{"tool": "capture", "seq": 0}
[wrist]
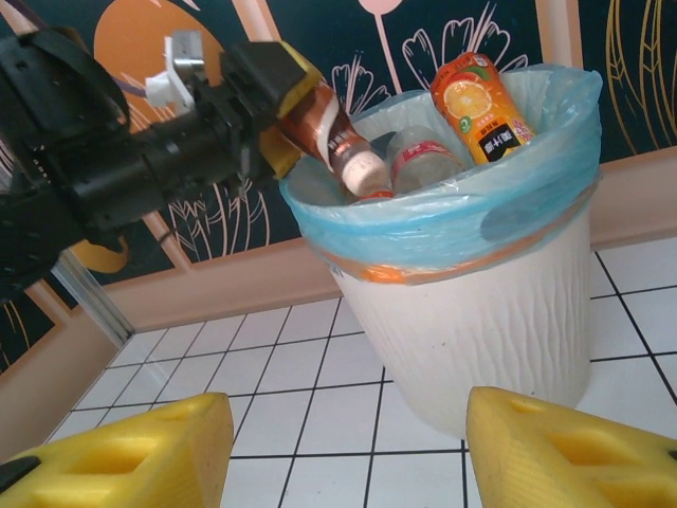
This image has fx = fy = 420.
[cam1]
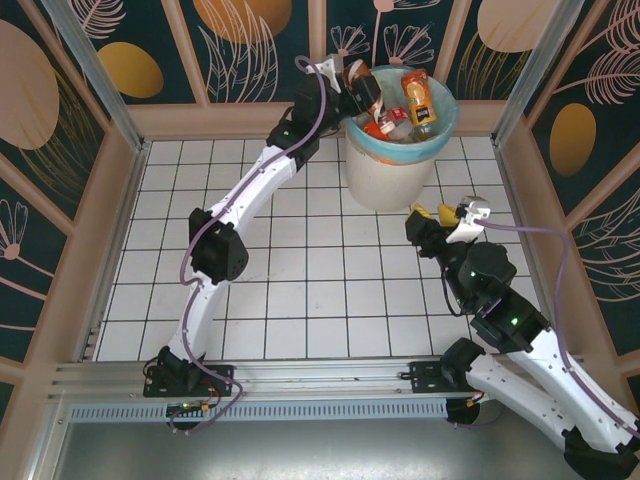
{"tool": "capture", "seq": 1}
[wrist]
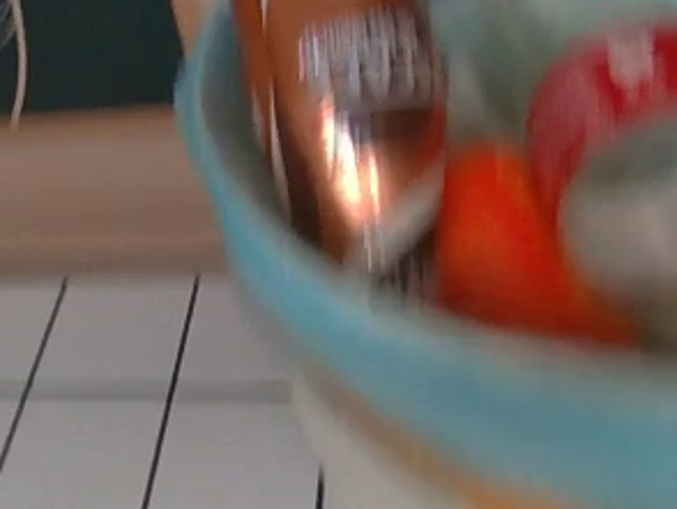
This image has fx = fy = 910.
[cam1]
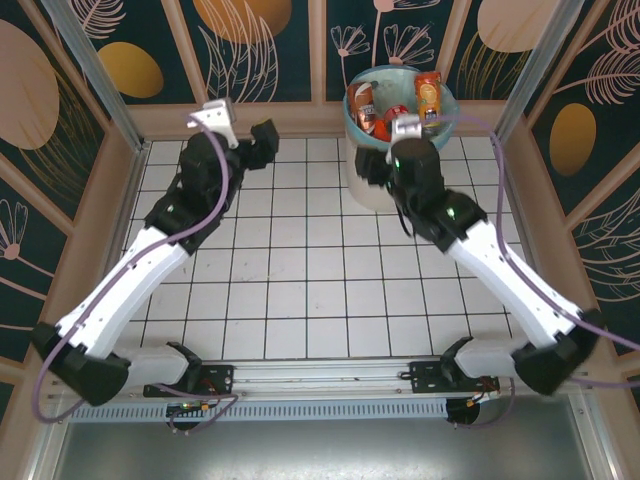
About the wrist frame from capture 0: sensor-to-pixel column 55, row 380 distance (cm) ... 82
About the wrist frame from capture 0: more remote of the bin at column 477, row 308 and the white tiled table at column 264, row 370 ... white tiled table
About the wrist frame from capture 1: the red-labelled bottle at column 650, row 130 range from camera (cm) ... 24
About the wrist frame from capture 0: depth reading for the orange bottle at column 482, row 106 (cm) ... 38
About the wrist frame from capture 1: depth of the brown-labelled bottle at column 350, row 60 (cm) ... 25
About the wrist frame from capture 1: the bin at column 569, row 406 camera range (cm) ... 19
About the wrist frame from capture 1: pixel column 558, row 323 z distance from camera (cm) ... 26
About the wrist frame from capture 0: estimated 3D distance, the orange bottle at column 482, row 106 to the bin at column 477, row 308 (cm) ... 18
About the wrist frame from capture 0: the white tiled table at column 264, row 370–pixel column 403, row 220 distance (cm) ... 45
